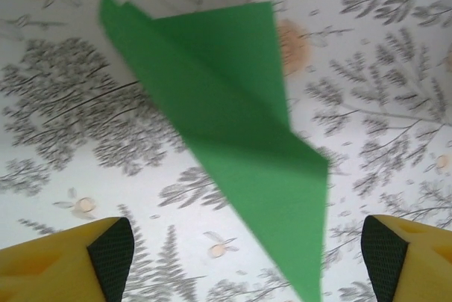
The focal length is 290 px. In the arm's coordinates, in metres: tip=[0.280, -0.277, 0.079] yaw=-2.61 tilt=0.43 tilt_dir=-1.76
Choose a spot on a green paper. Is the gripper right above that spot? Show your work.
Green paper: at (207, 66)
Spot straight below the gripper: (211, 174)
Offset right in the picture ≈ -0.001 m
Offset up in the picture ≈ 0.055 m
Picture right, in the arm's axes = (cos(yaw), sin(yaw)) = (cos(-2.61), sin(-2.61)) = (-0.862, -0.507)
Picture up, in the arm's axes = (-sin(yaw), cos(yaw)) = (0.507, -0.862)
Move = offset right × picture right + offset up × picture up = -0.001 × (-0.862, -0.507) + 0.055 × (0.507, -0.862) = (0.029, -0.047) m
Target = tip + move = (0.280, -0.277) + (0.029, -0.047) = (0.309, -0.324) m
Distance to move = √(0.029² + (-0.047)²) = 0.055 m
Lined up (within 0.02 m)? 0.055 ≥ 0.02, so no
